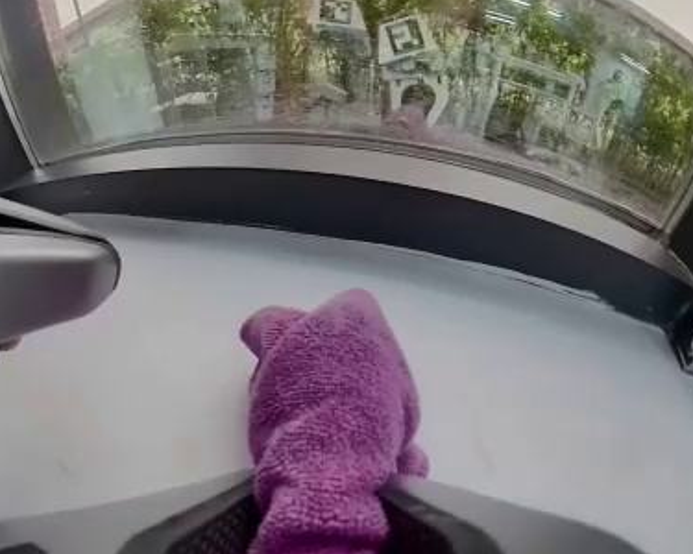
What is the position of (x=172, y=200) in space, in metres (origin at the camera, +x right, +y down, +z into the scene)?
(-0.159, -0.076, 0.233)

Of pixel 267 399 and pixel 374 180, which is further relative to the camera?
pixel 374 180

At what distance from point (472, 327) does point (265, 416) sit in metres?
0.139

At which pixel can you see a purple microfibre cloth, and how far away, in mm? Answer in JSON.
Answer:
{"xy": [331, 403], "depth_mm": 74}

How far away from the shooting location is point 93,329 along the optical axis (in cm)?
15.3

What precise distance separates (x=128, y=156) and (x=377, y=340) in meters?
0.335

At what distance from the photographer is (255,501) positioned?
0.065m

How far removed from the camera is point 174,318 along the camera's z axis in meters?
0.163

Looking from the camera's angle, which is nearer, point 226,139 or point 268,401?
point 268,401

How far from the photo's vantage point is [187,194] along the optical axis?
22.6 cm

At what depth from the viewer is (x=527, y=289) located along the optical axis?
19.4 centimetres

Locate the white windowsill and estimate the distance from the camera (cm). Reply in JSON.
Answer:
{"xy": [544, 385], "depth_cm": 14.0}

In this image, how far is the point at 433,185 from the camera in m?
0.188

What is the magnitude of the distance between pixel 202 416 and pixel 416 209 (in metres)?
0.183

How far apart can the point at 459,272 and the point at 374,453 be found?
0.529 ft

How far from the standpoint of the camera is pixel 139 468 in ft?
0.314

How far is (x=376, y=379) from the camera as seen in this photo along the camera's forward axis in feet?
0.291

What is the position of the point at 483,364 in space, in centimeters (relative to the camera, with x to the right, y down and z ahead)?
(8.0, 4.8, 14.9)

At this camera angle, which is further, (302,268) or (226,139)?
(226,139)
